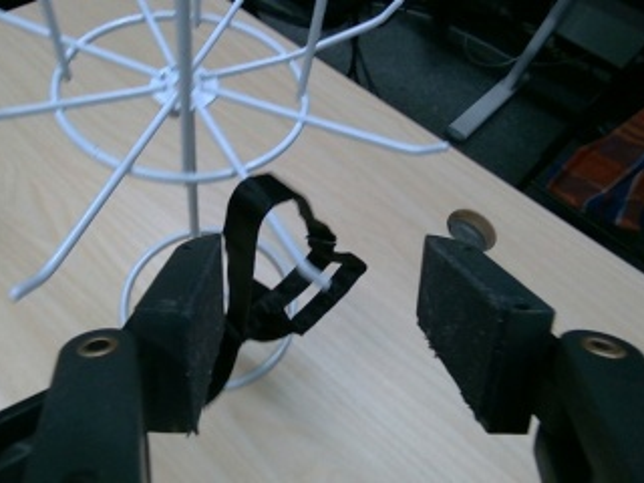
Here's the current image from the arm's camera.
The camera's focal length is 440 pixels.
depth reading for the point at column 445, row 27 (metres): 1.714
distance camera to the point at column 455, row 127 (metres): 1.403
3D distance between the point at column 200, row 131 and the point at column 214, row 210 (metres): 0.097
lens-to-point at column 200, row 131 distance (metres): 0.430
the point at column 455, row 127 to the point at column 498, row 218 straight line (metres): 1.038
sensor-to-point at column 204, row 421 distance (metres): 0.295
Euclidean the point at column 445, row 27–the point at column 204, row 421 (metres): 1.794
camera depth of the point at column 214, row 210 (metres): 0.386
